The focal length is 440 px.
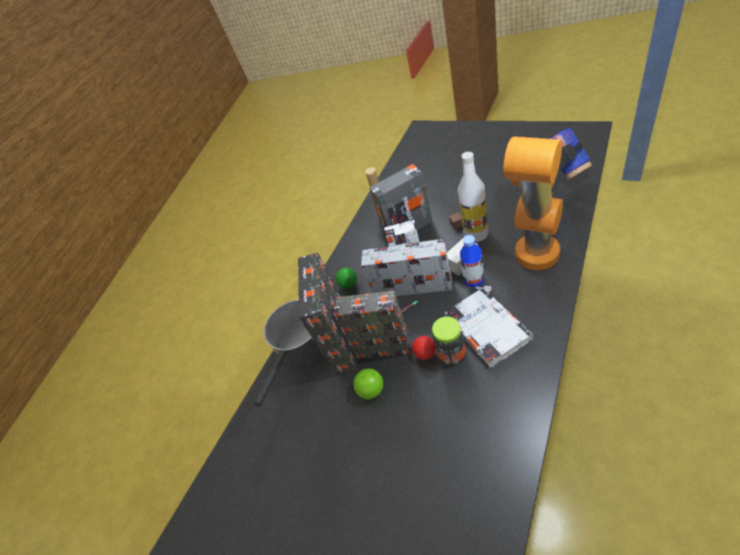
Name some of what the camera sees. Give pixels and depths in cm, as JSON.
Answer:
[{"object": "bottle", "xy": [471, 262], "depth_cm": 120.5}, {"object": "box", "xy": [402, 199], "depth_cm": 138.2}]

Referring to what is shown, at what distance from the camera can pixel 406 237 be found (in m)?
1.258

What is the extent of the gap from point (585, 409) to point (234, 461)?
134.1 centimetres

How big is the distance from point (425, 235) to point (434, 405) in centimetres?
59.7

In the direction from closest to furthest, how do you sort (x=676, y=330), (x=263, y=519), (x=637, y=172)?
(x=263, y=519) → (x=676, y=330) → (x=637, y=172)

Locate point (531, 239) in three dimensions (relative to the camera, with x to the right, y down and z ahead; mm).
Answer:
(445, -106, 1214)

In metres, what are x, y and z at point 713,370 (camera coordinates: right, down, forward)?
(1.329, 0.359, 1.704)

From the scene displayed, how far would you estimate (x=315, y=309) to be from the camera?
1.004 meters

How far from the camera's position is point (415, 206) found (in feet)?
4.679

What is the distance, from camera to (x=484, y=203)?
1.298 m

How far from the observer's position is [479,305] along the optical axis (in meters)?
1.205

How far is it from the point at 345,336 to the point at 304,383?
0.660ft

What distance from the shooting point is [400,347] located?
117.1 centimetres

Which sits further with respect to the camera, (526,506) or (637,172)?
(637,172)

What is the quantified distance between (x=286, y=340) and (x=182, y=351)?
1.415m

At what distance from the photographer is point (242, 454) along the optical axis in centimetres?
113.6

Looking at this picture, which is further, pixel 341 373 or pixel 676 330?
pixel 676 330

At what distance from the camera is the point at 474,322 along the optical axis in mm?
1176
